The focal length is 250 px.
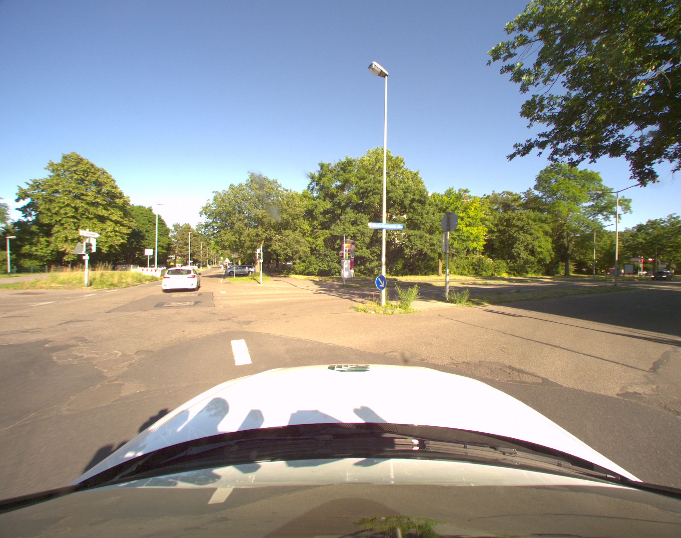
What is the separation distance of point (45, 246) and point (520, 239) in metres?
70.0

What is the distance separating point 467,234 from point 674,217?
62.2m

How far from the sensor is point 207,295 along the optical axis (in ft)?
41.5

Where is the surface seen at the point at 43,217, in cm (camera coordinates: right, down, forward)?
(-4194, -692, 3543)

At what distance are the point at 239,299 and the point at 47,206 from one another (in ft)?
151

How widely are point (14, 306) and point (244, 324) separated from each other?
884 centimetres

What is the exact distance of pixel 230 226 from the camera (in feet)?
89.3

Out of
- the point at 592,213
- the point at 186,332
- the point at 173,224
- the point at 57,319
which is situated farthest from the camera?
the point at 173,224

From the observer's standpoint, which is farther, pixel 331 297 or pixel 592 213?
pixel 592 213

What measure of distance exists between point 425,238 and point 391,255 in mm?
11241

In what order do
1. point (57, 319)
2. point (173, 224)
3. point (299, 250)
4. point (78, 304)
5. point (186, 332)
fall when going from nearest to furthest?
point (186, 332)
point (57, 319)
point (78, 304)
point (299, 250)
point (173, 224)

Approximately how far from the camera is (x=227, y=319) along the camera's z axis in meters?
7.18

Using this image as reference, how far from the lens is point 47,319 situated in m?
7.05

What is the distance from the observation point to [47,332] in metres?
5.64

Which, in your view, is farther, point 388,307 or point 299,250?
point 299,250

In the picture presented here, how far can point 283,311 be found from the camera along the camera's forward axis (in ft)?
28.4

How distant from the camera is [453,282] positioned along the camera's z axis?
2838 cm

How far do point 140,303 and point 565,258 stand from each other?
6627 centimetres

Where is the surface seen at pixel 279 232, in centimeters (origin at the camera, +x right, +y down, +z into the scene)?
(-751, -392, 2898)

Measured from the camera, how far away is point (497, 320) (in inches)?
311

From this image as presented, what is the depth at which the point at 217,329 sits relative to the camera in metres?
6.06

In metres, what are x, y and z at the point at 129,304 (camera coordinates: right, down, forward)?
(-8.17, 1.38, 9.66)

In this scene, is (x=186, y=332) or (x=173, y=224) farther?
(x=173, y=224)
